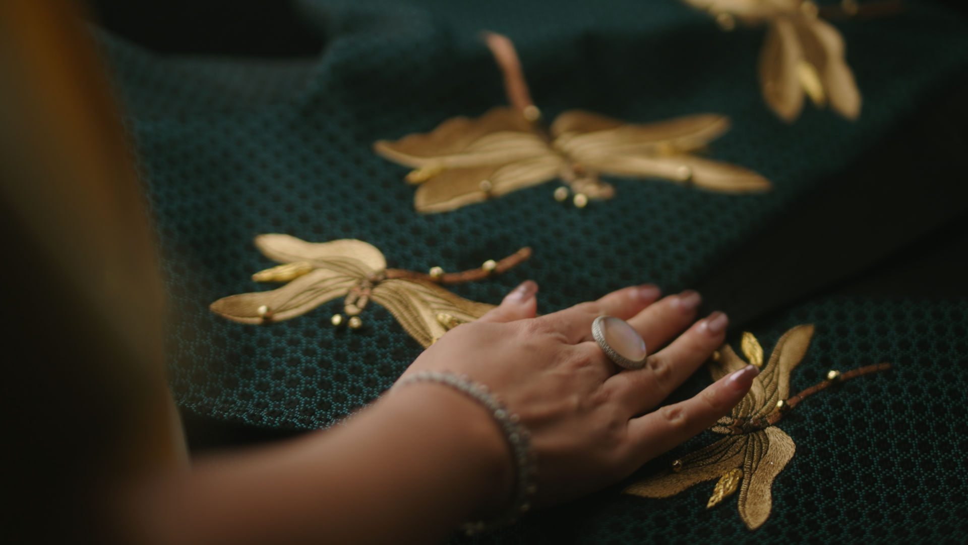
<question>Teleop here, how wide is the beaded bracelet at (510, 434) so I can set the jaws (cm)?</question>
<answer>Just about 6.0 centimetres.</answer>
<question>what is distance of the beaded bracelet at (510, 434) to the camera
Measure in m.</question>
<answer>0.330 metres from the camera.</answer>
